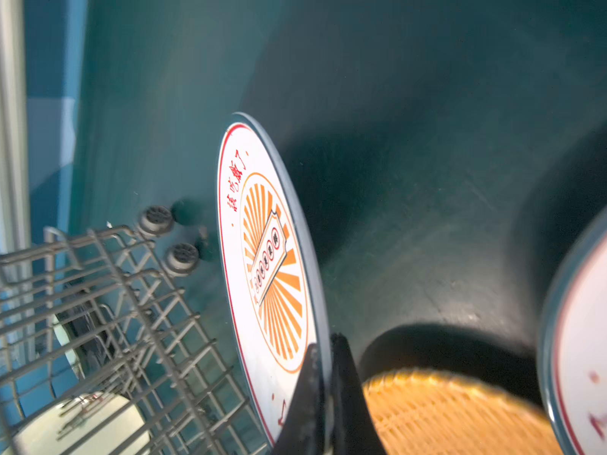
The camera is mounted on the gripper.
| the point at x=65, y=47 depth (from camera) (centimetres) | 32 |
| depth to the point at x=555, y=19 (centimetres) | 10 |
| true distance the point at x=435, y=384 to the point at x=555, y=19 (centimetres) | 18 |
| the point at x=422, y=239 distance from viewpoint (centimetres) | 15 |
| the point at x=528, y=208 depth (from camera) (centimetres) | 12 |
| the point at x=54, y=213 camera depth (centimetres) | 50 |
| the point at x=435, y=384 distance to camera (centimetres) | 15 |
